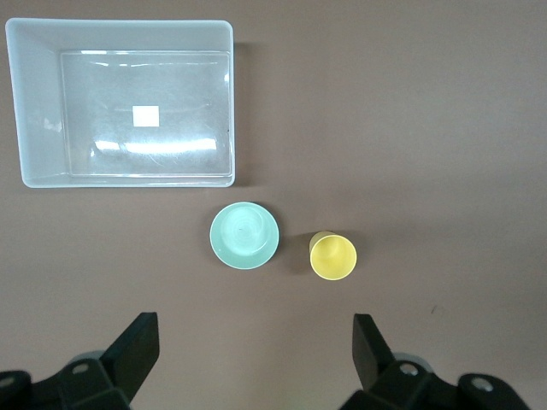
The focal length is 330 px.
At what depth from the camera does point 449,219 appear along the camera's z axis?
0.63 meters

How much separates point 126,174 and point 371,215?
0.46 m

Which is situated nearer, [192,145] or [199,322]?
[192,145]

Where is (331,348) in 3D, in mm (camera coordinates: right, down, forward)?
(109, 277, 655)

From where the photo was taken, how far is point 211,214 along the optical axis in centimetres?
61.1

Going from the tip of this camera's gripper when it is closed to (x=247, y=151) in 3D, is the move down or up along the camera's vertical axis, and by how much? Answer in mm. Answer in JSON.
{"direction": "up", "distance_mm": 165}

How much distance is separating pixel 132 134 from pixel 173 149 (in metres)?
0.08

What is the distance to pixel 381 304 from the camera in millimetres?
647

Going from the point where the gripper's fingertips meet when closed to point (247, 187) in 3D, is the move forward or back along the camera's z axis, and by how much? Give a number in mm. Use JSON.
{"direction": "forward", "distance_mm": 442}

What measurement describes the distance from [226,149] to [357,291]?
0.37 m

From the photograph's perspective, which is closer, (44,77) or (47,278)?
(44,77)

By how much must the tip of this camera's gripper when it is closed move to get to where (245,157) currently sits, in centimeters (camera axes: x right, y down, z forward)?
(-4.5, -15.4, 43.5)

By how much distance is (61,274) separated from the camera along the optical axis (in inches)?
24.22

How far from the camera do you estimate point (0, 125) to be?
22.67 inches

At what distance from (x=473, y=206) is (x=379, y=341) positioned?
0.61m

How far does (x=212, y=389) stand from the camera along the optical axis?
65.8 cm

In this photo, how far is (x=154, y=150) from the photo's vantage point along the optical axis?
23.29 inches

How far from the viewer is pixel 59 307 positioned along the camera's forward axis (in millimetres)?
624

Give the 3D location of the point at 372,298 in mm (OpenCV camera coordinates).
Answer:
(187, 175, 644)

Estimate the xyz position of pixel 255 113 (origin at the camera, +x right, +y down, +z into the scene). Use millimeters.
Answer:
(-36, -170, 589)

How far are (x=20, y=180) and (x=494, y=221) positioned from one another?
884 mm

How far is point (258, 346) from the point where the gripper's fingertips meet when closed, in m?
0.53

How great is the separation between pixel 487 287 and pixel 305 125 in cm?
47.9

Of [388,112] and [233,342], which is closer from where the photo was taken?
[388,112]

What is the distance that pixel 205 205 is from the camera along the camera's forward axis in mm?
608
